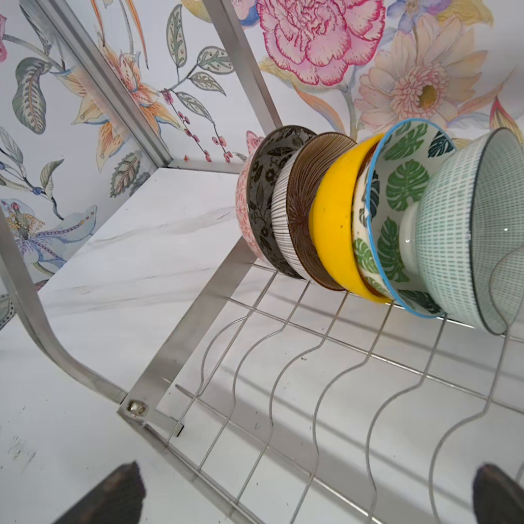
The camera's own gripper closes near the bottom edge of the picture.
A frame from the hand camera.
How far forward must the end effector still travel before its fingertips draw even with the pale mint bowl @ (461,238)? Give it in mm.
98 mm
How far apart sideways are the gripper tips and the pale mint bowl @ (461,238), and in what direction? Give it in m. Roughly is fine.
0.07 m right
